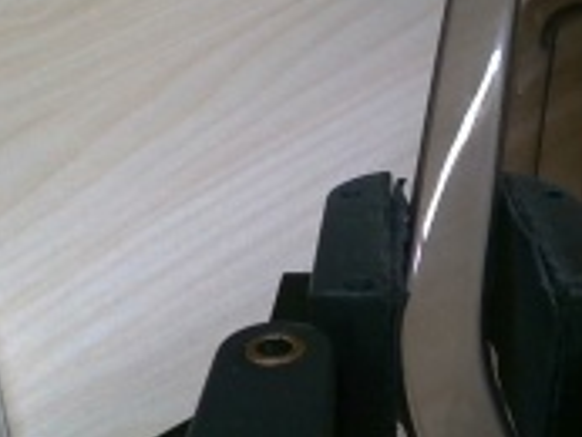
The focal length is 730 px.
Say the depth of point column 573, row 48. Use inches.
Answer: Estimated at 9.9 in.
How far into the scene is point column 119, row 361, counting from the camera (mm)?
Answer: It's roughly 220 mm from the lens.
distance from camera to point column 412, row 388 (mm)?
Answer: I'd estimate 80 mm.
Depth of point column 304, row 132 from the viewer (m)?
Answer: Point column 304, row 132 sits about 0.247 m away.
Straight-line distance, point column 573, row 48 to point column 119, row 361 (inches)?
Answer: Close to 7.3 in.
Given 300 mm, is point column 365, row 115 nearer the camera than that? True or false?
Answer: True
